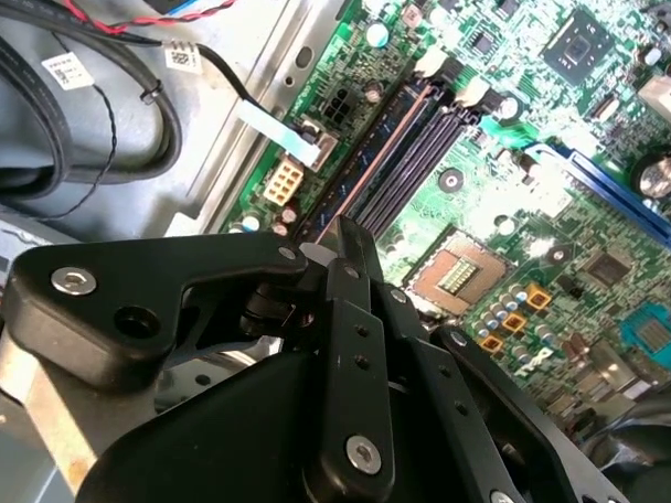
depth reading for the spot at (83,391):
6.4 cm.
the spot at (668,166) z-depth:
20.2 cm.
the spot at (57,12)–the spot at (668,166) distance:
25.9 cm.
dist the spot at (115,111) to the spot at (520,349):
25.1 cm.
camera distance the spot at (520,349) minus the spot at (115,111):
5.9 cm.
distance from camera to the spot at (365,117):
19.0 cm.
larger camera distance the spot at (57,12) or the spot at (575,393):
The spot at (575,393).
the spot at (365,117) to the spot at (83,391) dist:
15.7 cm.
